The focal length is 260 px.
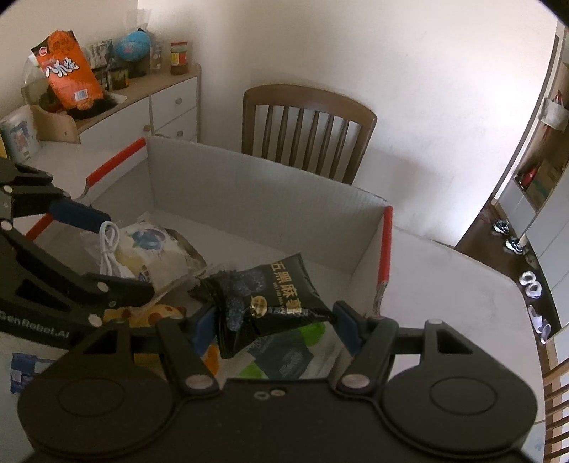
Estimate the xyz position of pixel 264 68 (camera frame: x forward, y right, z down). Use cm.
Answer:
(80.9, -4.9, -63.5)

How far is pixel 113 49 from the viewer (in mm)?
666

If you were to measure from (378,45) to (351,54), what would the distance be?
0.102 meters

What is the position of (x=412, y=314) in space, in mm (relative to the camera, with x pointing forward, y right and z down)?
(276, 158, 84)

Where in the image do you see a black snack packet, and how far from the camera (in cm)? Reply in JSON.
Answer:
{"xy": [270, 299], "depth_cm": 12.9}

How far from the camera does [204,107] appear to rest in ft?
3.182

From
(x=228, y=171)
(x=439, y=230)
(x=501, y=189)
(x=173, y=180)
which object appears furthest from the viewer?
(x=501, y=189)

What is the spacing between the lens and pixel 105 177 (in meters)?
0.220

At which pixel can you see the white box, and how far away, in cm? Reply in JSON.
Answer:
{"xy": [270, 199], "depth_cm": 26.8}

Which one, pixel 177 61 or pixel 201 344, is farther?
pixel 177 61

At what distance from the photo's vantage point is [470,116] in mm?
692

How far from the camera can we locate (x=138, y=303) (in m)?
0.148

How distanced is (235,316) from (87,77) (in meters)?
0.640

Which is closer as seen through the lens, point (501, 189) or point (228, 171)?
point (228, 171)

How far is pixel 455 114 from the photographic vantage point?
2.335 feet

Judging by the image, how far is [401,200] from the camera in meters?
1.036

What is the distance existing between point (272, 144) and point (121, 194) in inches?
30.14

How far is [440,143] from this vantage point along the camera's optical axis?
0.810 m

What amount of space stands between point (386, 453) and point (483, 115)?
1089 mm
